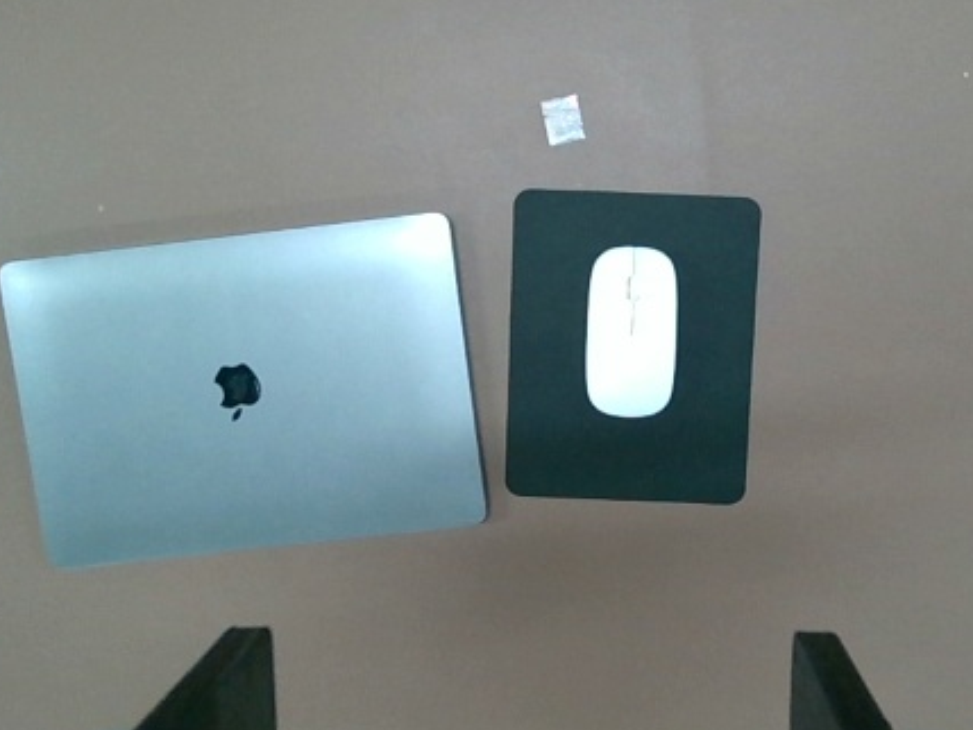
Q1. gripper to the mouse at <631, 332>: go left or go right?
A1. Right.

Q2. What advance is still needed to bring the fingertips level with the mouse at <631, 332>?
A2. Approx. 430 mm.

